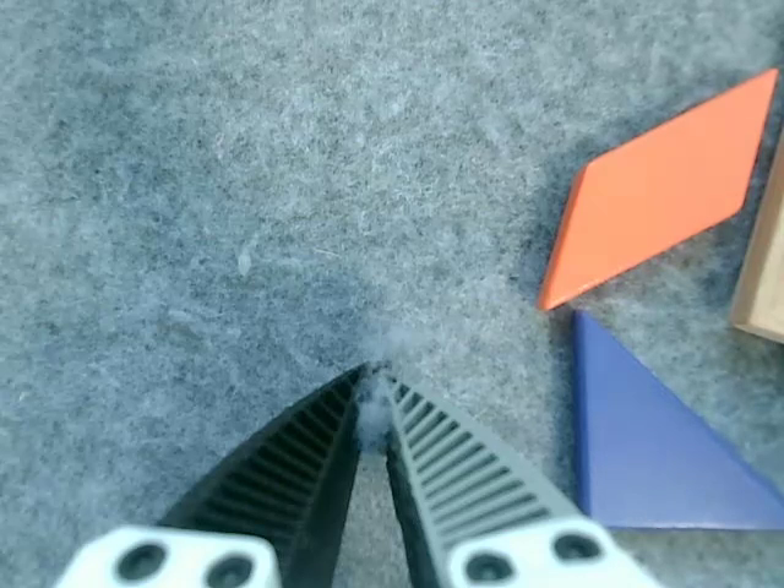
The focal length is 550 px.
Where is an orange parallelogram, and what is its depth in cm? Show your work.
Pixel: (660, 185)
Edge pixels: (633, 139), (685, 239)
Span in pixels = sqrt((685 - 633)^2 + (239 - 139)^2) = 113 px
Real span: about 2.4 cm
Depth = focal length * real span / span in pixels = 550 * 2.4 / 113 = 11.7 cm
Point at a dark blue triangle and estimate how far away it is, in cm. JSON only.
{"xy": [651, 459], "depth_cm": 11.7}
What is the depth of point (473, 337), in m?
0.131
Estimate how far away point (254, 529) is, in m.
0.083
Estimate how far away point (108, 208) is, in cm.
14.0
